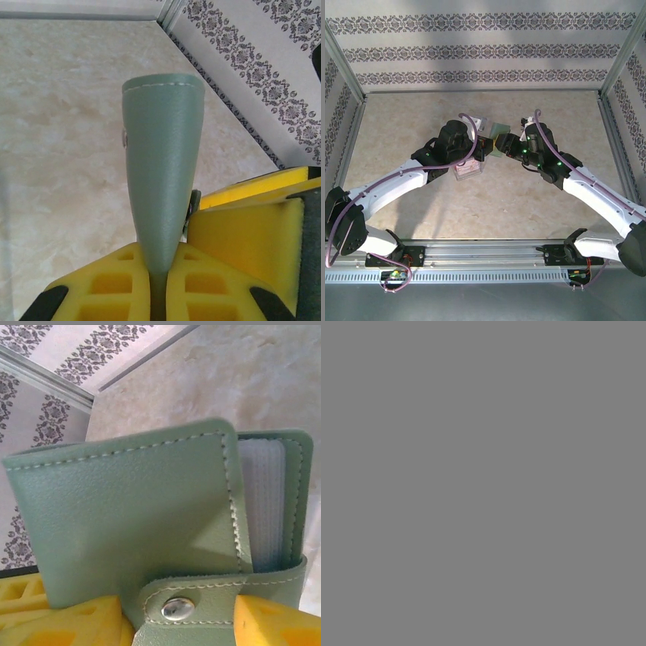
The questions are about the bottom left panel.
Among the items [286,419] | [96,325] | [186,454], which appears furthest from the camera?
[96,325]

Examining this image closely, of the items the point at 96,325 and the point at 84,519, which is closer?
the point at 84,519

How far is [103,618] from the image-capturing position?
2.94 inches

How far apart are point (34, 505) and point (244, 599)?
63 mm

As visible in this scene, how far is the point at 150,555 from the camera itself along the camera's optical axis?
8.3 centimetres

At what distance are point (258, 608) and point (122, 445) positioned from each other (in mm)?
55

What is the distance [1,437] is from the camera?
0.711 metres

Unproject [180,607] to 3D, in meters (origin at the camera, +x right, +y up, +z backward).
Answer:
(0.006, -0.036, -0.088)

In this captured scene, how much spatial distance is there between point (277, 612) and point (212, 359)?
1.560 ft

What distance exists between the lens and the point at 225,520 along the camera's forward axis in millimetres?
76

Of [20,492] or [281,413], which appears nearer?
[20,492]

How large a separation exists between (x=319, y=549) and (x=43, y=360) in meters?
0.732

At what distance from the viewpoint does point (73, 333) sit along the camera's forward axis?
64.9cm

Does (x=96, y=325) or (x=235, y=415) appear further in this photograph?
(x=96, y=325)

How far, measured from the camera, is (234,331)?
0.464m

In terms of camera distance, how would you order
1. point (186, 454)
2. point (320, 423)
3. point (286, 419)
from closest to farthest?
1. point (186, 454)
2. point (320, 423)
3. point (286, 419)

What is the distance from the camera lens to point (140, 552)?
0.083 m

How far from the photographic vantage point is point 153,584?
8.5cm

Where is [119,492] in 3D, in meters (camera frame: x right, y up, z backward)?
(-0.010, -0.002, -0.075)

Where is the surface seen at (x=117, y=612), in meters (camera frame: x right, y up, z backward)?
(-0.013, -0.037, -0.087)

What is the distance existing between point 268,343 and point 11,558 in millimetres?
662

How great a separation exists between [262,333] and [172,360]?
0.648 feet

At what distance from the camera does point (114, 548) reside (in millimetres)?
83
